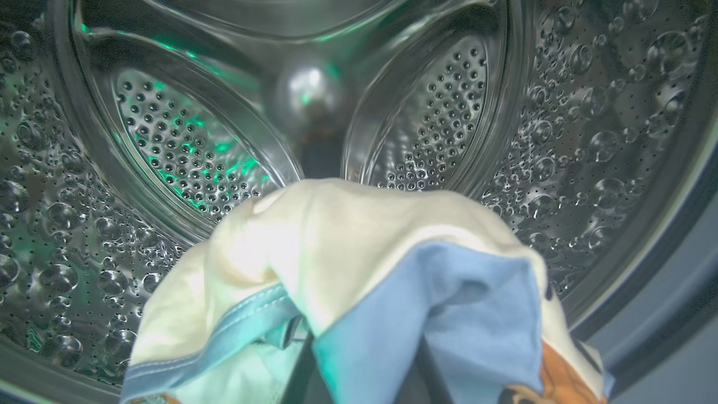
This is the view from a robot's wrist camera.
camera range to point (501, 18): 25.8 cm
